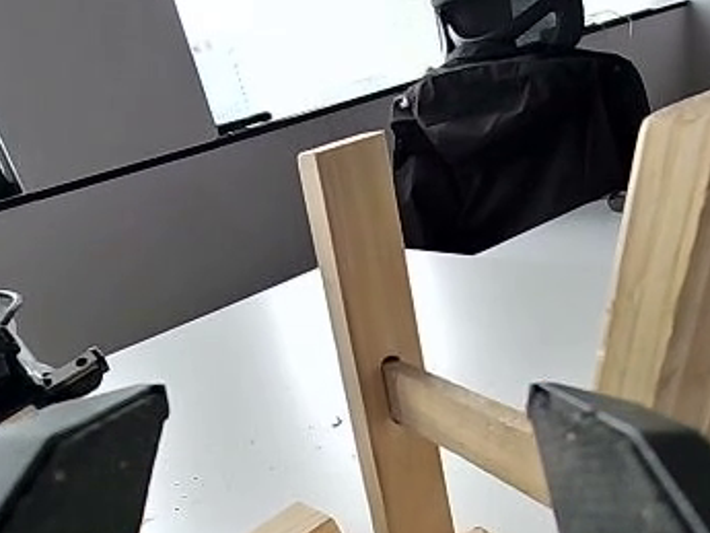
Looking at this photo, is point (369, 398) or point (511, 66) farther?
point (511, 66)

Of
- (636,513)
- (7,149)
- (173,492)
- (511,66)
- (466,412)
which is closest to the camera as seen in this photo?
(636,513)

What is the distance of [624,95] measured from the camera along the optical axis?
0.978 meters

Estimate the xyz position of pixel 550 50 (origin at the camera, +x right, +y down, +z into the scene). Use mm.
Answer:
(301, -326, 1020)

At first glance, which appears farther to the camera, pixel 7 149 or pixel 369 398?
pixel 7 149

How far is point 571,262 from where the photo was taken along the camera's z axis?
0.740 m

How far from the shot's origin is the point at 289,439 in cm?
51.0

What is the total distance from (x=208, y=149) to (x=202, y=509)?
3.948 ft

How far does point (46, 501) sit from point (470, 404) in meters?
0.183

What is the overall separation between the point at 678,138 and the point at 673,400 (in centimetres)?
6.3

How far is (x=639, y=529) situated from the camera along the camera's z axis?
6.8cm

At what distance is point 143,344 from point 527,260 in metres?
0.522

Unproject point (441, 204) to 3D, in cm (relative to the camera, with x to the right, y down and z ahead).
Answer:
(16.3, -11.3, 120.3)

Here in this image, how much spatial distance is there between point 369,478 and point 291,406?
0.968ft

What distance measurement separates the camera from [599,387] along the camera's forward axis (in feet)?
0.520

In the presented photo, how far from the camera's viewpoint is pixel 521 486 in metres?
0.205

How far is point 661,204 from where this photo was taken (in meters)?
0.136

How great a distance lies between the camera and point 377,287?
27.8cm

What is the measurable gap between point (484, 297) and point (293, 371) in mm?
231

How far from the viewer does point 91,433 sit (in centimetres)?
7.9

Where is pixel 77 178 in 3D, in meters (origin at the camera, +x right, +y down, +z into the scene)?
(-0.598, -0.184, 1.405)

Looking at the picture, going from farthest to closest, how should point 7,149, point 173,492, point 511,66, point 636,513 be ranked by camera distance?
point 7,149 → point 511,66 → point 173,492 → point 636,513
